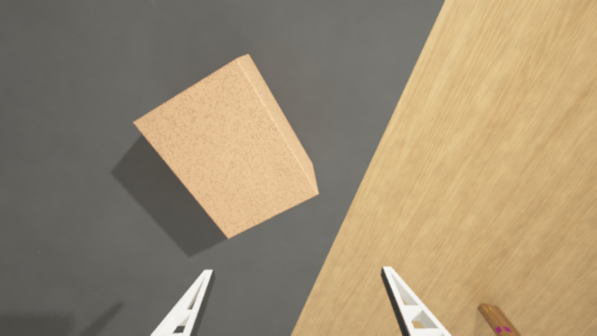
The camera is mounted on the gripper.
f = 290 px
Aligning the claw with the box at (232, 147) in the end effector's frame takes 3.6 cm left and 2.5 cm up.
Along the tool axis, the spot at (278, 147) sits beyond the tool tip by 7.0 cm.
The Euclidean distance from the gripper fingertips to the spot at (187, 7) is 16.8 cm.
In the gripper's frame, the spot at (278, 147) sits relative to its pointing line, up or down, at 2.5 cm up.
